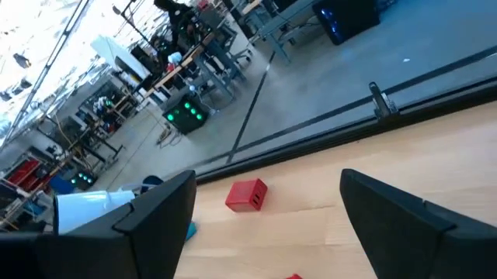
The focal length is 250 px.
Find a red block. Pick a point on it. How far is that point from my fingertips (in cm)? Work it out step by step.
Where the fingertips would meet: at (271, 180), depth ≈ 10.9 cm
Red block: at (247, 192), depth ≈ 39.2 cm
Forward = object depth - fingertip depth = 39.2 - 10.9 = 28.3 cm
Right of the fingertips ≈ -1.1 cm
Down from the fingertips ≈ 6.7 cm
Straight-line distance = √(forward² + right² + down²) = √(28.3² + (-1.1)² + 6.7²) = 29.1 cm
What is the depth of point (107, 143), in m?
5.12
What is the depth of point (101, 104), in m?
4.81
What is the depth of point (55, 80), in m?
4.34
